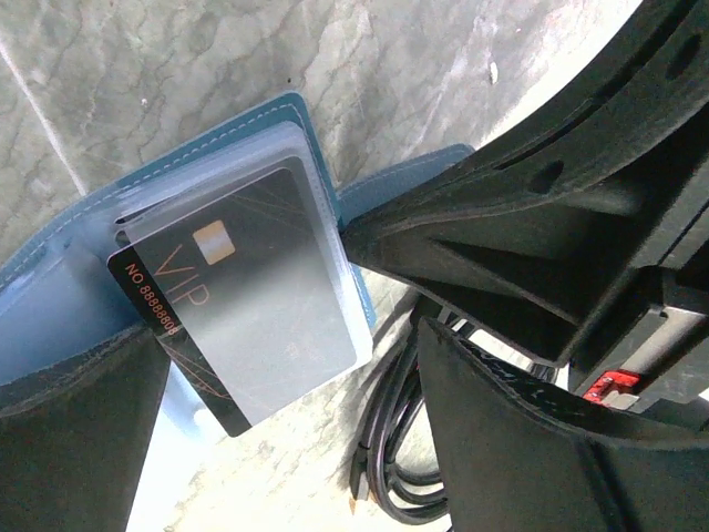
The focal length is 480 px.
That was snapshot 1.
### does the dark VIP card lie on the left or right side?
Left

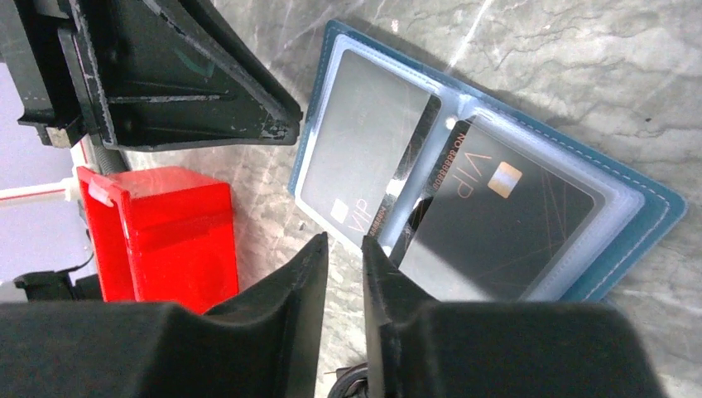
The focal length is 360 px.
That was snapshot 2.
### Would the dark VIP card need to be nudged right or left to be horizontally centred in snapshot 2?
Left

